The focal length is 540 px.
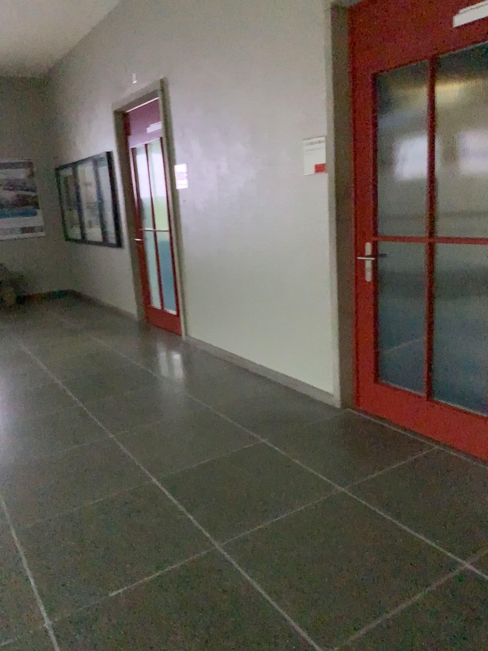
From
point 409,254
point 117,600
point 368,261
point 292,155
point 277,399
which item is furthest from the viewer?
point 409,254

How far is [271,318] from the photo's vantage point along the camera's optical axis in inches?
161

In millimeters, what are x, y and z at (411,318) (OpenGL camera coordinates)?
(1310, 4, -4172)

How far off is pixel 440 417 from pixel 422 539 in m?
0.94

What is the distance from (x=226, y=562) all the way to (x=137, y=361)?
291 cm

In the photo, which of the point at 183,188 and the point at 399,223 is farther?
the point at 183,188

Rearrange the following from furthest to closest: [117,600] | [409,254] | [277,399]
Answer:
[409,254] → [277,399] → [117,600]

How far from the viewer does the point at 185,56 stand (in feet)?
14.9

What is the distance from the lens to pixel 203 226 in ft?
15.5

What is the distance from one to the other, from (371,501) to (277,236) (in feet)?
6.64

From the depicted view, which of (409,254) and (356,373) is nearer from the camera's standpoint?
(356,373)

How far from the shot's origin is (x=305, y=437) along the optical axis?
3.13m

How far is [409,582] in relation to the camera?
1.93 m

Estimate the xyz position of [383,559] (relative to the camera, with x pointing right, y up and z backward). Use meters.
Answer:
(0.54, -0.92, -2.06)

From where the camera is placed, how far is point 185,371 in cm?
448

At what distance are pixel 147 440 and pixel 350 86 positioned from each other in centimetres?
237

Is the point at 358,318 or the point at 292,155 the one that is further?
the point at 292,155

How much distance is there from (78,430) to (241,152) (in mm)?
2298

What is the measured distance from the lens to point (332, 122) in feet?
10.2

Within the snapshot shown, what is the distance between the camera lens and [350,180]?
3.15 m

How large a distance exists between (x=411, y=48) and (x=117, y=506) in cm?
267

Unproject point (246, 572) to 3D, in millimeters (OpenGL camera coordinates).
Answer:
(14, -967, -2049)

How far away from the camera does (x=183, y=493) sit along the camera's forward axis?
8.61ft
